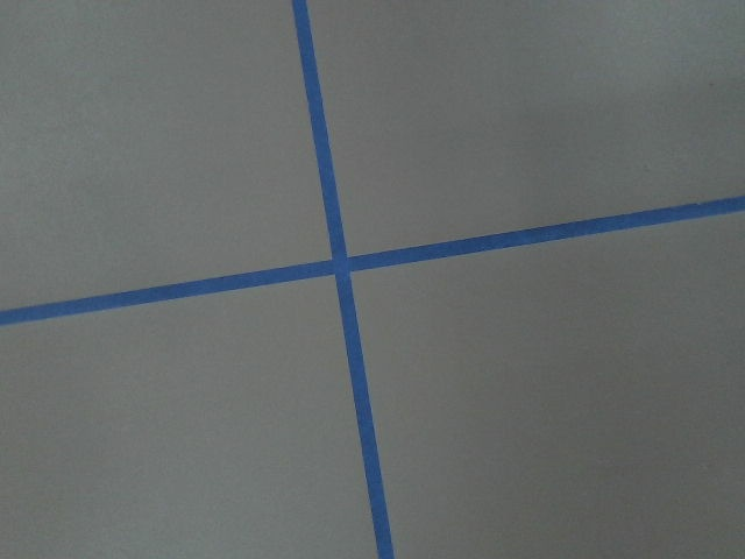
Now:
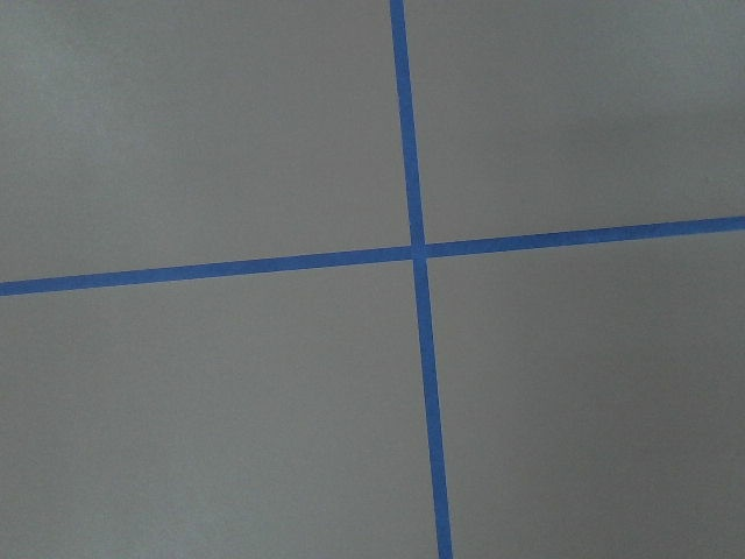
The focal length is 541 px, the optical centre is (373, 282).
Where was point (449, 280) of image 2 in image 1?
[376, 294]
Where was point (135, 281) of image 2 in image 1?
[37, 318]
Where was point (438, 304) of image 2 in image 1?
[365, 322]
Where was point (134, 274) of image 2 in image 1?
[35, 310]
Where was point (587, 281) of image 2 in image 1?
[525, 285]
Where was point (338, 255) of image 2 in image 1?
[254, 275]
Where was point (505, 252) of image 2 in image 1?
[434, 260]
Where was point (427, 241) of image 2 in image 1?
[350, 254]
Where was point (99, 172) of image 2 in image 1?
out of view
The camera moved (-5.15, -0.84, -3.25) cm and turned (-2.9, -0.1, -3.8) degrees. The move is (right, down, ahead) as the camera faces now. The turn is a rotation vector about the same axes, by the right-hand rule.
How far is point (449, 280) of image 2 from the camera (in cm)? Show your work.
Same point in image 1: (376, 294)
Lens distortion: small
With the camera's turn undone = (376, 294) rotated by (2.9, 0.1, 3.8) degrees = (377, 267)
Disparity in x = 377 − 449 = -72 px
Pixels from centre = 377 − 373 = 4 px
Depth = (focal length × move right − pixels from centre × move ahead) / disparity = (541 × (-5.15) − 4 × (-3.25)) / (-72) = (-2786.15 − (-13)) / (-72) = -2773.15 / (-72) = 38.5 cm
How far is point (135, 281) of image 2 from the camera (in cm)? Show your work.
Same point in image 1: (37, 318)
Lens distortion: small
With the camera's turn undone = (37, 318) rotated by (2.9, 0.1, 3.8) degrees = (38, 268)
Disparity in x = 38 − 135 = -97 px
Pixels from centre = 38 − 373 = -335 px
Depth = (focal length × move right − pixels from centre × move ahead) / disparity = (541 × (-5.15) − (-335) × (-3.25)) / (-97) = (-2786.15 − 1088.75) / (-97) = -3874.9 / (-97) = 39.9 cm
